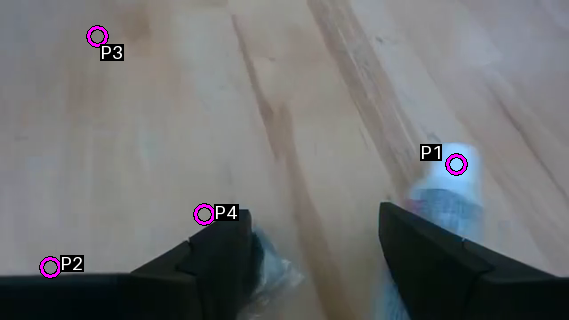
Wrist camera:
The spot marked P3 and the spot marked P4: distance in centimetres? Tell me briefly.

The distance is about 12.1 cm.

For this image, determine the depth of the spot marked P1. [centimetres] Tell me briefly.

Looks like 12.4 cm.

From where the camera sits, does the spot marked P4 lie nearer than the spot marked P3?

yes

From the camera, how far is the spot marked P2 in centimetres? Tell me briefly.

That's 11.0 cm.

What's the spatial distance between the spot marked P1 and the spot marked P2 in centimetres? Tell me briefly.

17.0 cm

